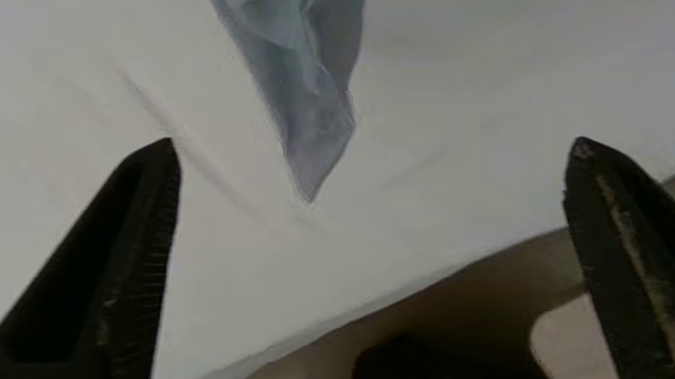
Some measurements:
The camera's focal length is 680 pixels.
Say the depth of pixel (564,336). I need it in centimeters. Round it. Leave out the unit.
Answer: 32
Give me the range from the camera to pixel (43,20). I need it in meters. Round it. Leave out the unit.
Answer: 0.34
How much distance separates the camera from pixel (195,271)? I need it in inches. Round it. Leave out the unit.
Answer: 14
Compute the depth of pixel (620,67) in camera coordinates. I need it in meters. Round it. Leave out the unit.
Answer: 0.24
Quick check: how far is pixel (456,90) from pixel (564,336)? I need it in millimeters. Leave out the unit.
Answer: 140
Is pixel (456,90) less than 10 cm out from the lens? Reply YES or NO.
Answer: NO.
